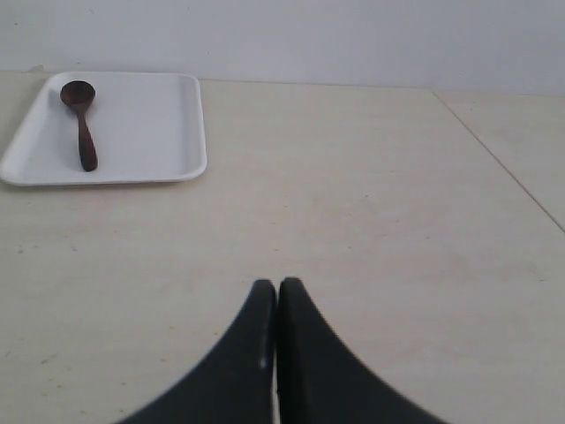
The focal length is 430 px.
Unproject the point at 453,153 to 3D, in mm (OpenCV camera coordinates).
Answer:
(217, -51, 551)

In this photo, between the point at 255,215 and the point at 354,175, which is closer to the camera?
the point at 255,215

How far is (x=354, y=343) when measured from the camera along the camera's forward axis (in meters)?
0.314

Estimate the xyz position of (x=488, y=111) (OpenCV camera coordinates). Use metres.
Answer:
(0.315, -0.124, 0.665)

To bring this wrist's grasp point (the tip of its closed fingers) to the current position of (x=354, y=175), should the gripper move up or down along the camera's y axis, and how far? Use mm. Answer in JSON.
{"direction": "up", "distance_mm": 53}

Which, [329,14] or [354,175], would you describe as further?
[329,14]

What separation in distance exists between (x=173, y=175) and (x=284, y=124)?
0.617 ft

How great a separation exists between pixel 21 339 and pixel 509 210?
455mm

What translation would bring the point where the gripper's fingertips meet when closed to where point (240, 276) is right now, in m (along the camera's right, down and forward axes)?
(-0.032, 0.035, 0.232)

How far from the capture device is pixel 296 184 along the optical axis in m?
0.462

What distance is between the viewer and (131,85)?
23.88 inches

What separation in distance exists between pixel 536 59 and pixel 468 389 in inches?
23.39

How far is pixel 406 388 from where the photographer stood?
290 mm

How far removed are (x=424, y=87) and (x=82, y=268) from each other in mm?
577

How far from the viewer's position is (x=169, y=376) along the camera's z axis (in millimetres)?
280

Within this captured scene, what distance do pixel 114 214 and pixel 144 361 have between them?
15.6 cm

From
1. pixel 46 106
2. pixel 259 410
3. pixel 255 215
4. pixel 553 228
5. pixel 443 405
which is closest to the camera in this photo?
pixel 259 410

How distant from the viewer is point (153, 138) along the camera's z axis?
504mm

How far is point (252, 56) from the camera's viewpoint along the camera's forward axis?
0.639 m

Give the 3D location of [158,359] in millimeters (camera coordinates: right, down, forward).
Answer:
(-81, 109, 289)

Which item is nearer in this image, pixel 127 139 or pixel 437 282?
pixel 437 282

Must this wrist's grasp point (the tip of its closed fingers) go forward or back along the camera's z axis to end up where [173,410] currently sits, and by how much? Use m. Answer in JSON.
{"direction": "back", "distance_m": 0.059}

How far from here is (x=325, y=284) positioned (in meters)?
0.355

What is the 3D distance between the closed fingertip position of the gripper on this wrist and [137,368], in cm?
20.3

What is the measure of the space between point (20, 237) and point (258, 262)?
0.197 metres

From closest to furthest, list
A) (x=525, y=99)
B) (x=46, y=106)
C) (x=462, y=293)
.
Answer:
(x=462, y=293), (x=46, y=106), (x=525, y=99)

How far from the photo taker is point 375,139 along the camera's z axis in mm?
560
